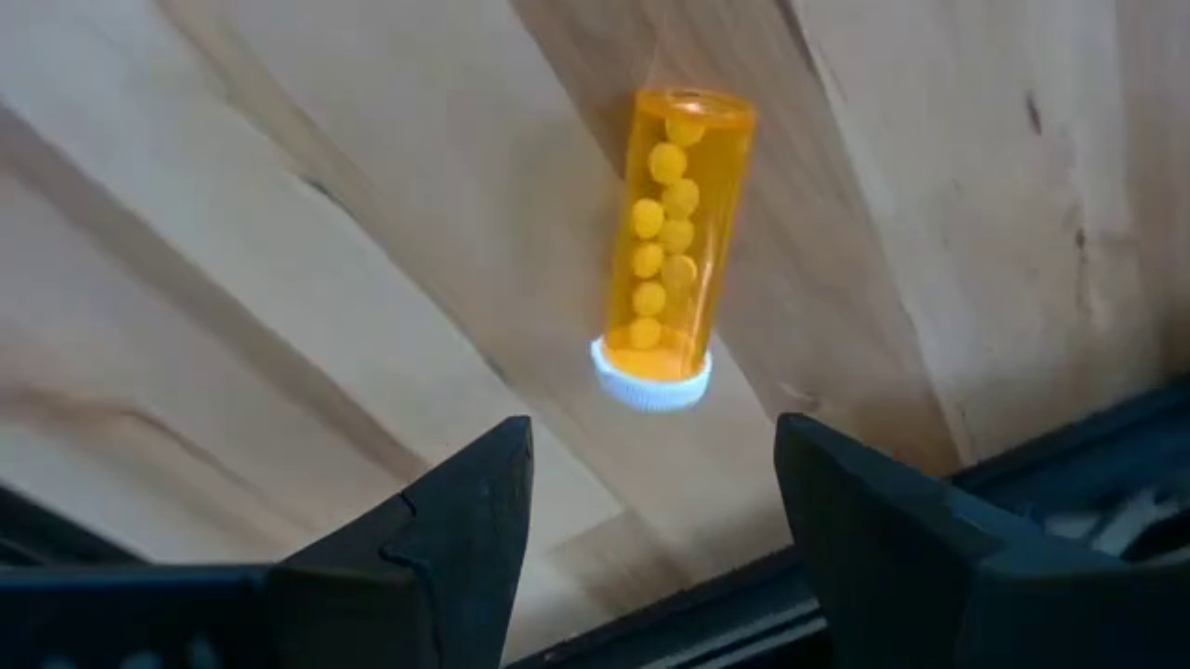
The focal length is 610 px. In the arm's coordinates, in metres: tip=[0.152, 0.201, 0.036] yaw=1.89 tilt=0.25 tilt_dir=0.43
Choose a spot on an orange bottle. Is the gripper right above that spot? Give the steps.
Orange bottle: pixel (664, 249)
Going straight down, the gripper lands at: (649, 329)
Offset right in the picture ~ 0.003 m
Offset up in the picture ~ 0.017 m
Picture right, in the arm's axes = (cos(yaw), sin(yaw)) = (cos(1.89), sin(1.89)) = (-0.314, 0.949)
Picture up, in the arm's axes = (-sin(yaw), cos(yaw)) = (-0.949, -0.314)
Move = offset right * picture right + offset up * picture up = 0.003 * (-0.314, 0.949) + 0.017 * (-0.949, -0.314) = (-0.017, -0.002) m
Goal = tip + move = (0.152, 0.201) + (-0.017, -0.002) = (0.135, 0.199) m
Distance to move = sqrt((-0.017)**2 + (-0.002)**2) = 0.017 m
Lined up (within 0.02 m)? 0.017 < 0.02, so yes
